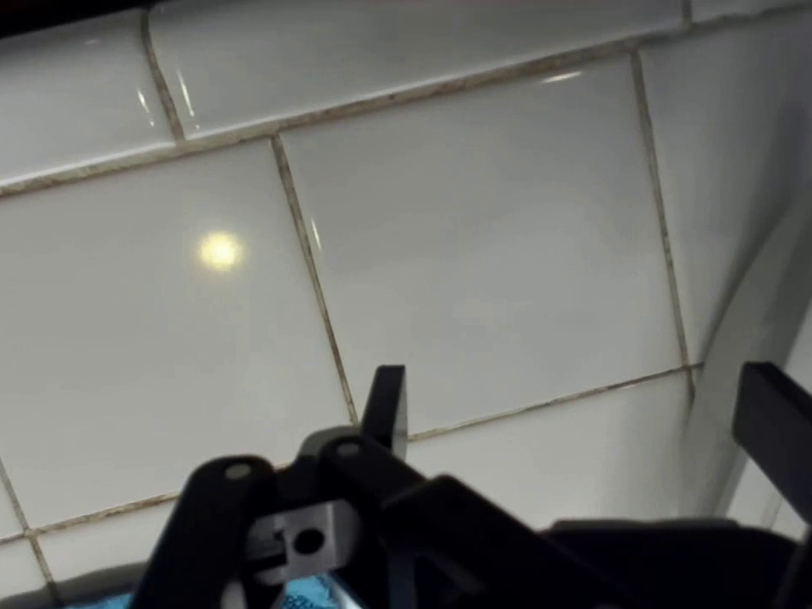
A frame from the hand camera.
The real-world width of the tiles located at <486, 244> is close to 4.3 inches.
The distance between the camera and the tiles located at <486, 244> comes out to 7.8 inches.
